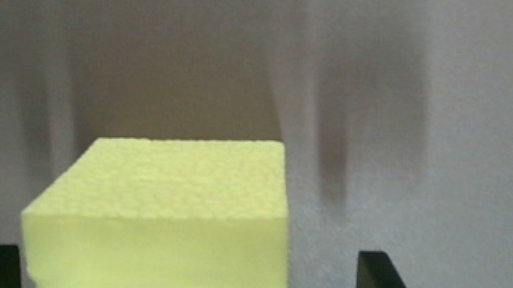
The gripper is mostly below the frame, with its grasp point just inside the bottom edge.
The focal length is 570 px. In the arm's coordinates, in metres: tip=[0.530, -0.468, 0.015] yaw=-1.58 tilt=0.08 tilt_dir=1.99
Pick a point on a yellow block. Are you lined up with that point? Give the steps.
Yellow block: at (154, 279)
Where the gripper would land: (189, 280)
Gap right in the image ≈ -0.002 m
Gap up in the image ≈ 0.022 m
Image right, in the arm's axes = (cos(yaw), sin(yaw)) = (cos(-1.58), sin(-1.58)) = (-0.009, -1.000)
Image up, in the arm's axes = (-sin(yaw), cos(yaw)) = (1.000, -0.009)
Move = gap right × image right + gap up × image up = -0.002 × (-0.009, -1.000) + 0.022 × (1.000, -0.009) = (0.022, 0.002) m
Goal = tip + move = (0.530, -0.468) + (0.022, 0.002) = (0.552, -0.466) m
Distance to move = √(0.022² + 0.002²) = 0.022 m
Lined up (within 0.02 m)? 0.022 ≥ 0.02, so no
